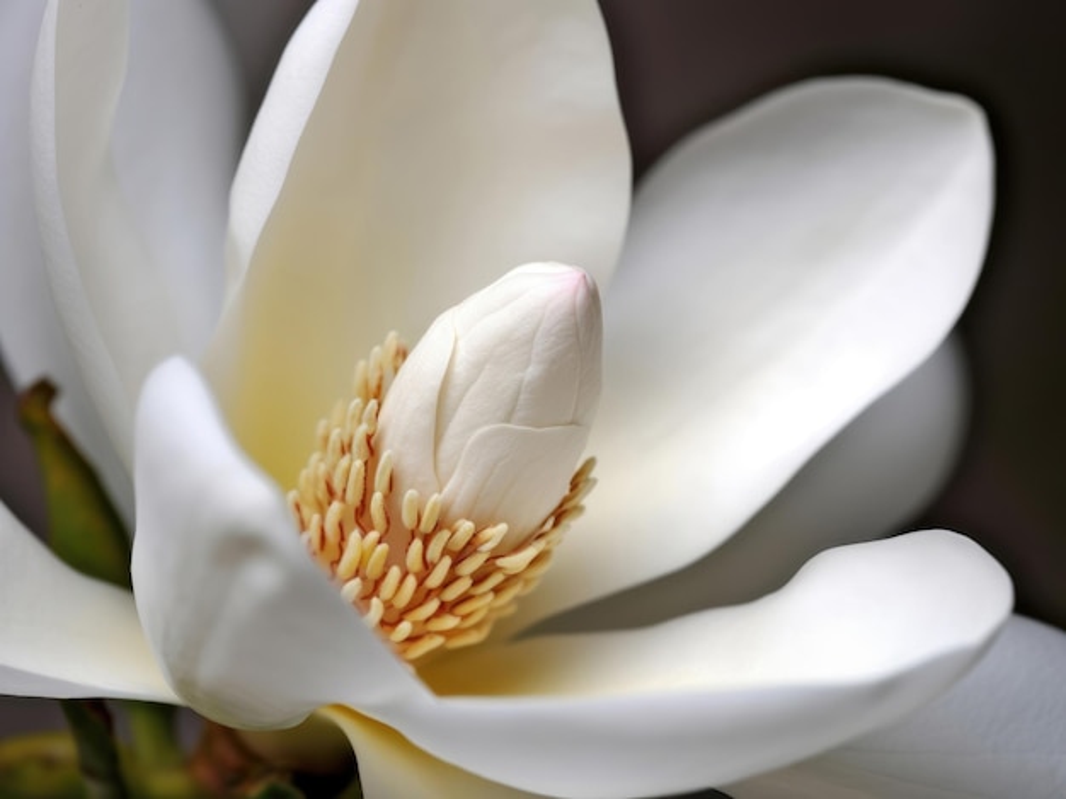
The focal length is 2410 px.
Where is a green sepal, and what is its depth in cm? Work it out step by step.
Pixel: (74, 496)
Edge pixels: (29, 387), (116, 585)
Apparent span = √((116 - 29)² + (585 - 387)²) = 216 px
Physical span ≈ 2.4 cm
Distance from the camera = focal length × physical span / apparent span = 2410 × 2.4 / 216 = 26.8 cm
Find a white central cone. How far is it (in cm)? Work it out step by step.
Pixel: (460, 462)
Edge pixels: (368, 622), (566, 268)
Apparent span = √((566 - 368)² + (622 - 268)²) = 406 px
Physical span ≈ 4.4 cm
Distance from the camera = focal length × physical span / apparent span = 2410 × 4.4 / 406 = 26.1 cm
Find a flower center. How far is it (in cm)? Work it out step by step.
Pixel: (411, 546)
Edge pixels: (319, 423), (496, 617)
Apparent span = √((496 - 319)² + (617 - 423)²) = 263 px
Physical span ≈ 2.9 cm
Distance from the camera = focal length × physical span / apparent span = 2410 × 2.9 / 263 = 26.6 cm
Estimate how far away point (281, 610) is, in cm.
21.0
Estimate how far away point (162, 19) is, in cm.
29.1
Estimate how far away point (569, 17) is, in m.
0.282
